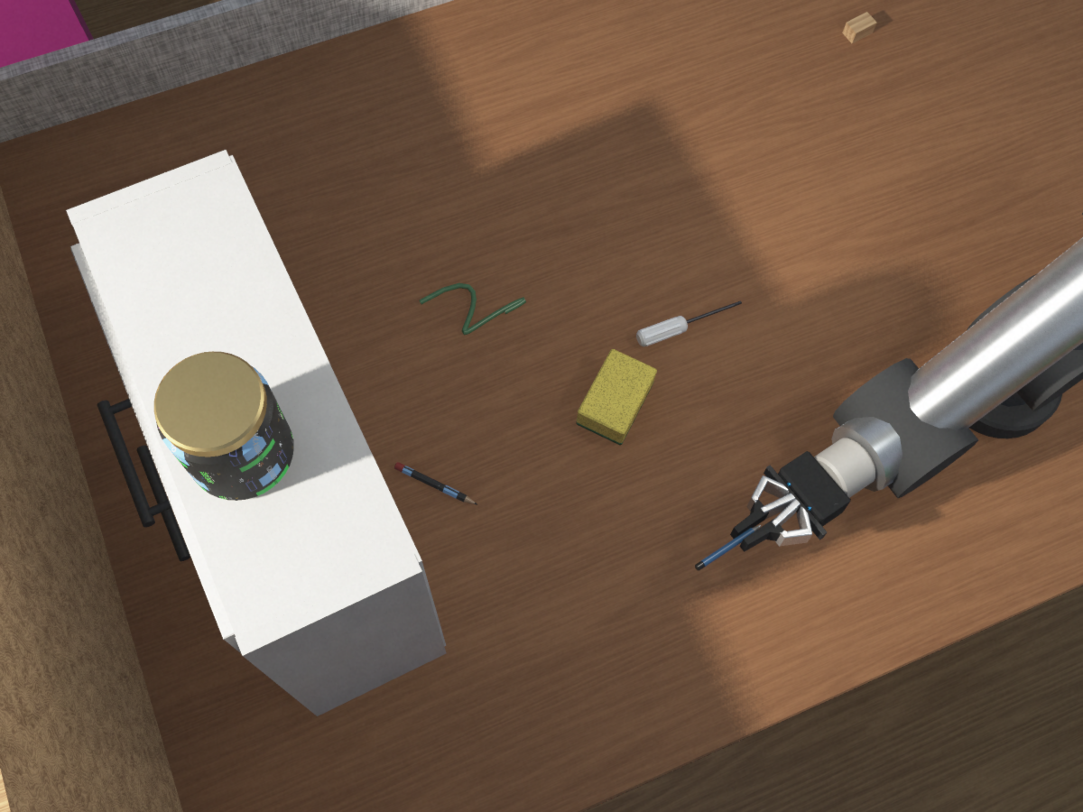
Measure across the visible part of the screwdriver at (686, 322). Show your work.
Real span ≈ 14.6 cm
Edge pixels: (637, 340), (741, 302)
Apparent span = √((741 − 637)² + (340 − 302)²) = 111 px
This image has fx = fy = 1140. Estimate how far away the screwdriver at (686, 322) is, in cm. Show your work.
Distance = focal length × real span / apparent span = 1140 × 14.6 / 111 = 149.9 cm
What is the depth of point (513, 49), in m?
1.59
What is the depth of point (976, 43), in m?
1.61
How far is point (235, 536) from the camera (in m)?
0.93
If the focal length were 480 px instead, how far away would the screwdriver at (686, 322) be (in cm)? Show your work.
Distance = focal length × real span / apparent span = 480 × 14.6 / 111 = 63.1 cm
